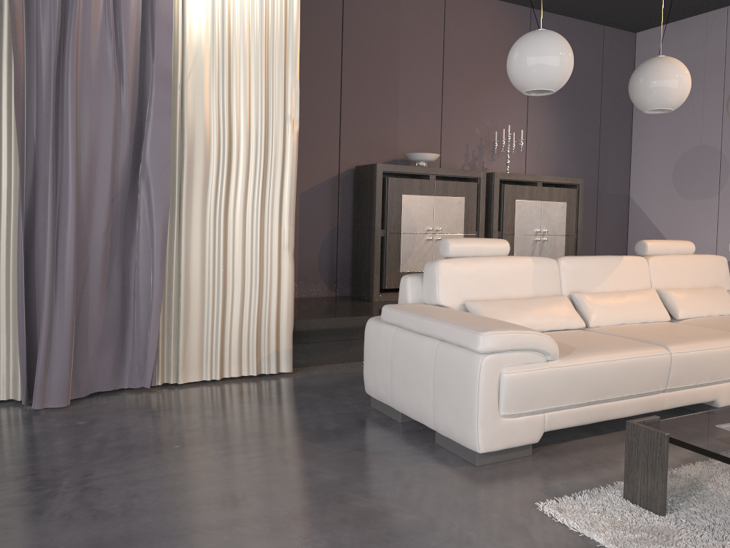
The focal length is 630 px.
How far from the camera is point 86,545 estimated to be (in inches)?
70.5

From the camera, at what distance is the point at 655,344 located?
293 centimetres

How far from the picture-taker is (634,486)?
212 centimetres

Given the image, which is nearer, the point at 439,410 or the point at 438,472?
the point at 438,472

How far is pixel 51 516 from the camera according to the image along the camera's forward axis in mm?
1958

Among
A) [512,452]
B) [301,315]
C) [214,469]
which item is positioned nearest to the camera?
[214,469]

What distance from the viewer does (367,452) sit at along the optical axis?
101 inches

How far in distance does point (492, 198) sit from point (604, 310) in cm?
217

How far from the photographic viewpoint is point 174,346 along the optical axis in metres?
3.46

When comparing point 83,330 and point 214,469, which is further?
point 83,330

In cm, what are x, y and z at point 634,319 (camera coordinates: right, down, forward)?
(149, 42, 350)

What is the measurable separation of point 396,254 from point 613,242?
2.98 metres

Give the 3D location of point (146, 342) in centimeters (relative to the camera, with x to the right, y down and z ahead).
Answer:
(-113, 52, 326)

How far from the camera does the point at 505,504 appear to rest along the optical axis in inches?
83.3

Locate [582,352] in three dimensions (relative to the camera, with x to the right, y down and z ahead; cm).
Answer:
(92, 46, 269)

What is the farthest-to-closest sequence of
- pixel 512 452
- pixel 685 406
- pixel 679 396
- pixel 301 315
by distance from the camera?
pixel 301 315, pixel 685 406, pixel 679 396, pixel 512 452

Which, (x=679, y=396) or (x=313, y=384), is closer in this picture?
(x=679, y=396)

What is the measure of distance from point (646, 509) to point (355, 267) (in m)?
3.33

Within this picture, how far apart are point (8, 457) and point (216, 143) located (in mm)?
1839

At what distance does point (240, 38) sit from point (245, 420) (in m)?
2.08

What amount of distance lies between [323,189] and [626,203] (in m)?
3.58

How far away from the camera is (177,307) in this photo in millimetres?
3468

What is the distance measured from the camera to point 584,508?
2074 millimetres
